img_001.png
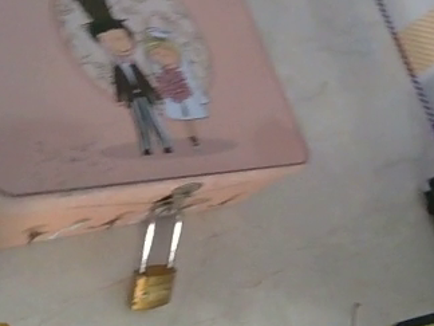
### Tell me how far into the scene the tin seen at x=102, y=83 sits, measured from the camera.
Its depth is about 311 millimeters.

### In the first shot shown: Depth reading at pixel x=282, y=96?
About 415 millimeters.

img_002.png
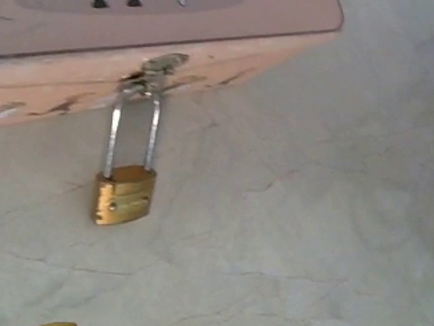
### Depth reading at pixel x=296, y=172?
It's roughly 359 millimeters from the lens.

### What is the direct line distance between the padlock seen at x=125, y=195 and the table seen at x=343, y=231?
Around 180 millimeters, point to point.

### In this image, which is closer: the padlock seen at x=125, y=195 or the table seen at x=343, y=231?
Closer: the padlock

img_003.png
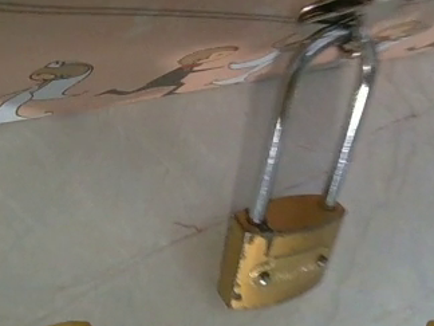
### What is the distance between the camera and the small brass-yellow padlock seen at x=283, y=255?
It's 125 millimeters away.

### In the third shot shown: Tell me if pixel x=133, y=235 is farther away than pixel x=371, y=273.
no

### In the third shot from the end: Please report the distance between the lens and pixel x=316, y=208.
Its depth is about 523 millimeters.

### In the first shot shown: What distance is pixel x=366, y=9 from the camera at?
Approximately 822 millimeters.

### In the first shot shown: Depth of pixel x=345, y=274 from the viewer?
That's 506 millimeters.

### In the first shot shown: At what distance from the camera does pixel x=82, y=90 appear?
Estimated at 300 millimeters.

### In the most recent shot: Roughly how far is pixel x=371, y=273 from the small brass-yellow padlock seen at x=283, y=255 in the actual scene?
Roughly 52 millimeters in a straight line.

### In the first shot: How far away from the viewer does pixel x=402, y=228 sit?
That's 605 millimeters.

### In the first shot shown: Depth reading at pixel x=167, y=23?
Its depth is about 368 millimeters.

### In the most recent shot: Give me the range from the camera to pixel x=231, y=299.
It's about 130 millimeters away.

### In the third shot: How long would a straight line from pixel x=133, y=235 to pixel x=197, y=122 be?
It's about 36 millimeters.

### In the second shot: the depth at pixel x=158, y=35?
Its depth is about 210 millimeters.

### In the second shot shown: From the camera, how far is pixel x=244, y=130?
It's roughly 340 millimeters from the lens.

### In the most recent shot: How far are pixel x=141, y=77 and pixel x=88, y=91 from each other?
Roughly 12 millimeters in a straight line.

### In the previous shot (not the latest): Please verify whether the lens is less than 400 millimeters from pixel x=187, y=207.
yes

